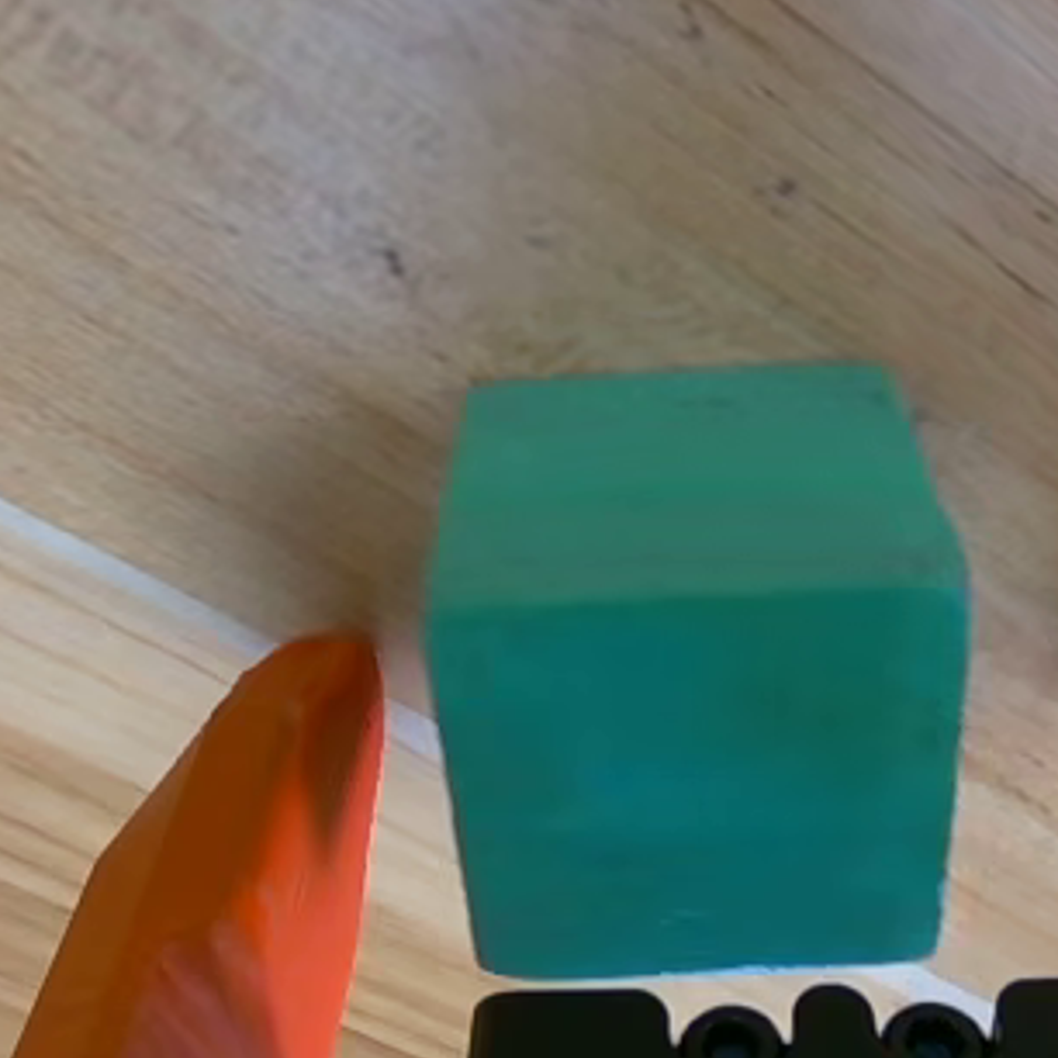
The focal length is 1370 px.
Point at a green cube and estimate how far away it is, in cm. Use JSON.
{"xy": [696, 630], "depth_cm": 9.9}
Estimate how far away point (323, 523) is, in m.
0.139
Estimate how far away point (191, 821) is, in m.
0.107
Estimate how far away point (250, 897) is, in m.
0.100
